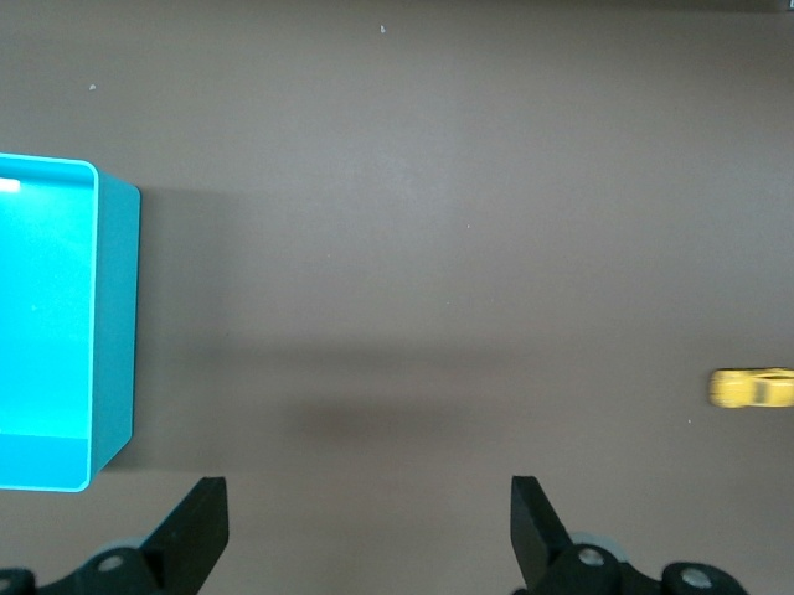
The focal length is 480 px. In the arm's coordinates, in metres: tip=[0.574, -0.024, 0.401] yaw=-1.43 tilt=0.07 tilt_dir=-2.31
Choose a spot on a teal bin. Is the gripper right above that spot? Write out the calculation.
Teal bin: at (114, 322)
Spot straight below the gripper: (377, 308)
Gap right in the picture ≈ -0.273 m
Gap up in the picture ≈ 0.002 m
Picture right, in the arm's axes = (cos(yaw), sin(yaw)) = (cos(-1.43), sin(-1.43)) = (0.140, -0.990)
Picture up, in the arm's axes = (-sin(yaw), cos(yaw)) = (0.990, 0.140)
Move = gap right × picture right + gap up × picture up = -0.273 × (0.140, -0.990) + 0.002 × (0.990, 0.140) = (-0.036, 0.271) m
Goal = tip + move = (0.574, -0.024) + (-0.036, 0.271) = (0.538, 0.247) m
Distance to move = √((-0.036)² + 0.271²) = 0.273 m
Lined up (within 0.02 m)? 0.273 ≥ 0.02, so no
